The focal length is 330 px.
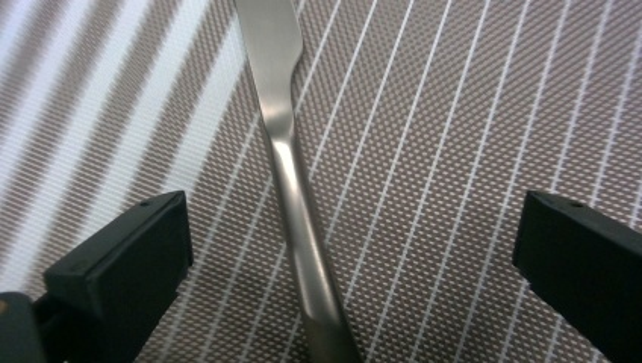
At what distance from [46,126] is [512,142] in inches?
6.44

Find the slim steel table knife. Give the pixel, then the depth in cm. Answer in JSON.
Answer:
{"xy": [292, 174], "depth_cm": 10.8}

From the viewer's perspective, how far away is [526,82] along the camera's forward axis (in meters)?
0.111

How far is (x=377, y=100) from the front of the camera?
0.112 m

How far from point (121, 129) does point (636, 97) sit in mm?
176

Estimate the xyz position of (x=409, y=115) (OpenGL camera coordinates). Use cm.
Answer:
(3.0, 2.2, -11.1)

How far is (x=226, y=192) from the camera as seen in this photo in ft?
0.366

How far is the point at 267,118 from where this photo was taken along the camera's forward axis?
0.366 ft

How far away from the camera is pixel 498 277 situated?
104 millimetres

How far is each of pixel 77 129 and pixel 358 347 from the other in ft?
0.403

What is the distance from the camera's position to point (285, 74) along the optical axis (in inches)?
4.50

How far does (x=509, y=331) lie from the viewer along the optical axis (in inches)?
4.03

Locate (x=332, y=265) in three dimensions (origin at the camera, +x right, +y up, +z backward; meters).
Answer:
(0.004, -0.027, -0.107)

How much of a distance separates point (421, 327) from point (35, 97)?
0.157 meters

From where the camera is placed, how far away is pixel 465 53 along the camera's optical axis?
0.113m
